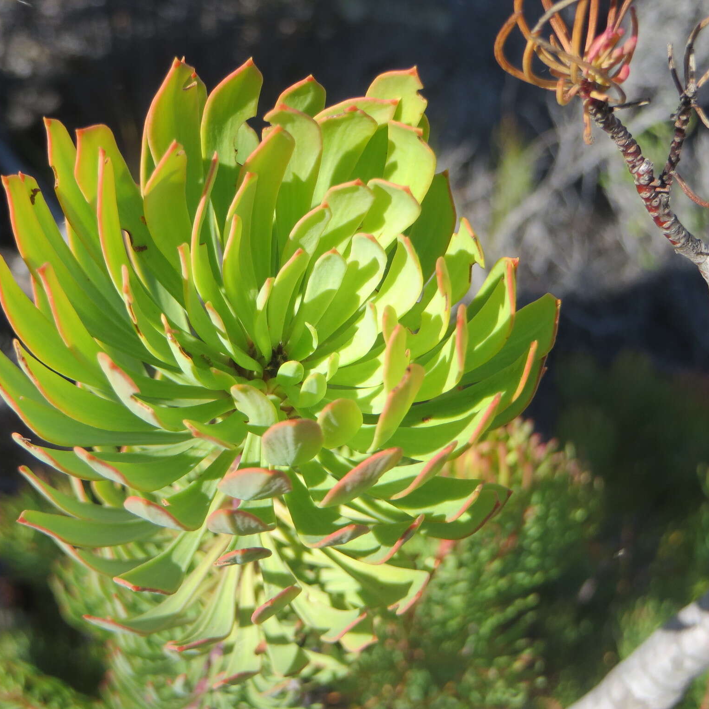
- the green leaf seen at (69, 426) distance from viewpoint: 22.5cm
